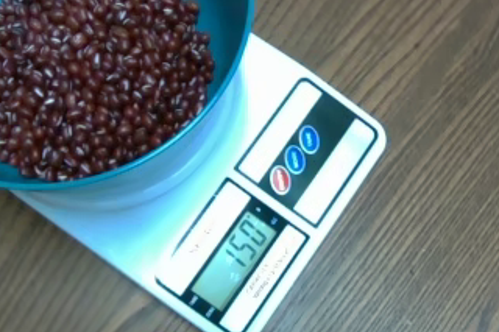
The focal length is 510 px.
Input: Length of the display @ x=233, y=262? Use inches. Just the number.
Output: 2.0
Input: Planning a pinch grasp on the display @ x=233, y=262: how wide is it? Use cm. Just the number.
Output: 2.1
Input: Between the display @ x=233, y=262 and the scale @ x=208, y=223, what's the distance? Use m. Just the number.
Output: 0.025
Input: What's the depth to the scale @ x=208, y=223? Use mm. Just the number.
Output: 269
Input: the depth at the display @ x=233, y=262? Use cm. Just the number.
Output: 26.9
